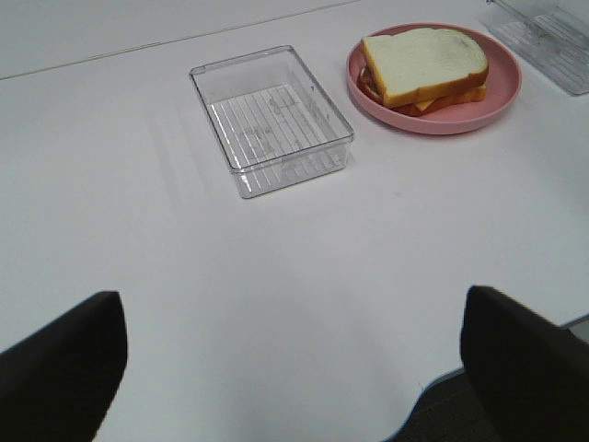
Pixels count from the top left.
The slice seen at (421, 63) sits 0.54 meters from the camera.
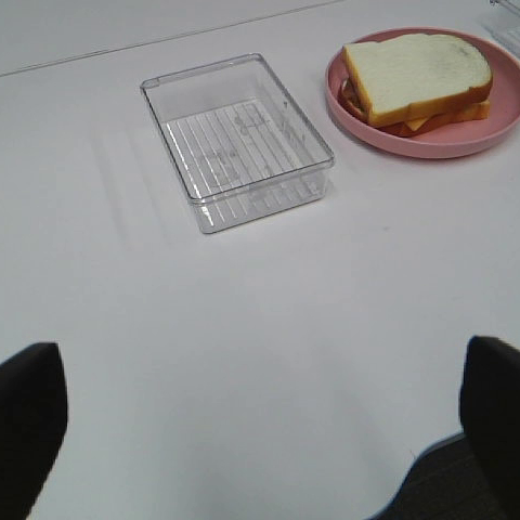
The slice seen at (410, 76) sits 0.54 meters from the camera.
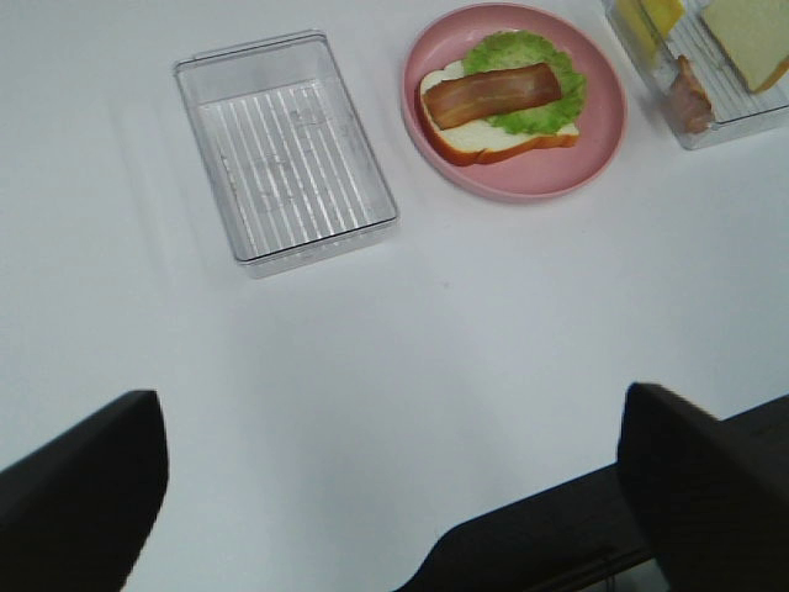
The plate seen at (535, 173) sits 0.56 meters from the camera.
